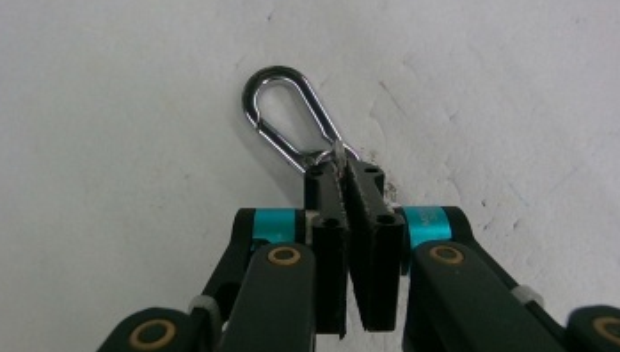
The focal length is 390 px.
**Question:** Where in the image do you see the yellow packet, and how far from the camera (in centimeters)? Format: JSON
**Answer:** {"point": null, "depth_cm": null}

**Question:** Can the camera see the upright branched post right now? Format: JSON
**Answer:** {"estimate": false}

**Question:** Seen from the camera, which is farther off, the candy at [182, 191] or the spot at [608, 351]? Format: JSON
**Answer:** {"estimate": null}

